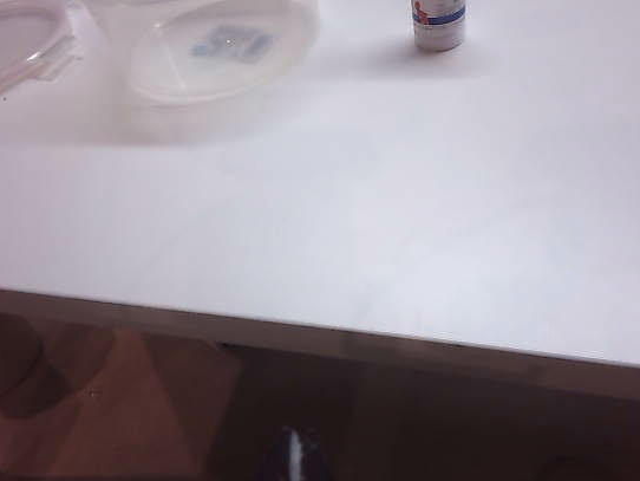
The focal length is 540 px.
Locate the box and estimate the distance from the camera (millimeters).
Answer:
(203, 19), 309 millimeters

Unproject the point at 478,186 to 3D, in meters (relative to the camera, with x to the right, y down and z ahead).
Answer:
(0.075, -0.026, 0.251)

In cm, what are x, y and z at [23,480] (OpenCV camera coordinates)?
(-53.1, 42.9, 100.1)

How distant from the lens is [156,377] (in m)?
1.088

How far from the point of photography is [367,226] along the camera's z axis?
249 mm

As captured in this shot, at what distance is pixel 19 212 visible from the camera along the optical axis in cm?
30.7

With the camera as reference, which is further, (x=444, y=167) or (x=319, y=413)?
(x=319, y=413)

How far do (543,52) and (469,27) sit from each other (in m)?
0.056

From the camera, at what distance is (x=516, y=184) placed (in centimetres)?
24.7

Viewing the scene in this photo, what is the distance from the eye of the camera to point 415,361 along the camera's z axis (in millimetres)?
213

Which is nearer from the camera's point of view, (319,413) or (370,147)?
(370,147)

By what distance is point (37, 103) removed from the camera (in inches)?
15.19

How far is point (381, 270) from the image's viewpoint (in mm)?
231

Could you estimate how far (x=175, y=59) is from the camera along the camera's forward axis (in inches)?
13.02

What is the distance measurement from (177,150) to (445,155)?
0.508ft

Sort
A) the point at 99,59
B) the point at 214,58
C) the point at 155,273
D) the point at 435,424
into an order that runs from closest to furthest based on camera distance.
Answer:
1. the point at 155,273
2. the point at 214,58
3. the point at 99,59
4. the point at 435,424

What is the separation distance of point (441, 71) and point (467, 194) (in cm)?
10.6

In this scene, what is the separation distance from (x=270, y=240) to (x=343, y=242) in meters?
0.035
